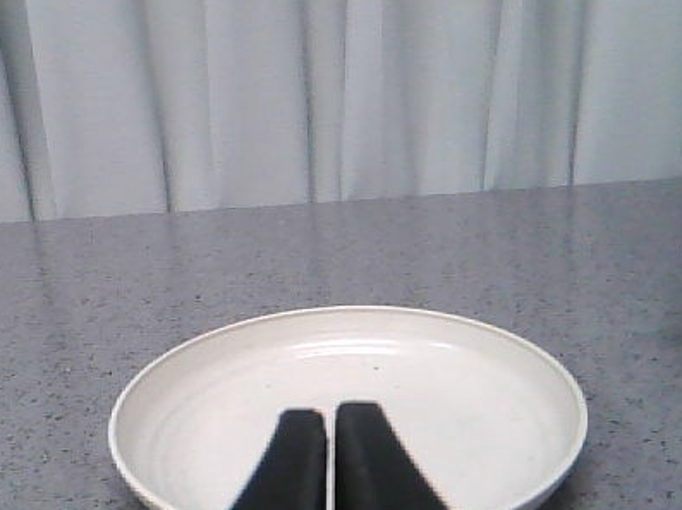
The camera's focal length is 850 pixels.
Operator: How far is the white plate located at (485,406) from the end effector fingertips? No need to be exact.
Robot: 278 millimetres
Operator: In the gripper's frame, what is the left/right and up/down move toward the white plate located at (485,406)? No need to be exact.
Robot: right 78 millimetres, down 136 millimetres
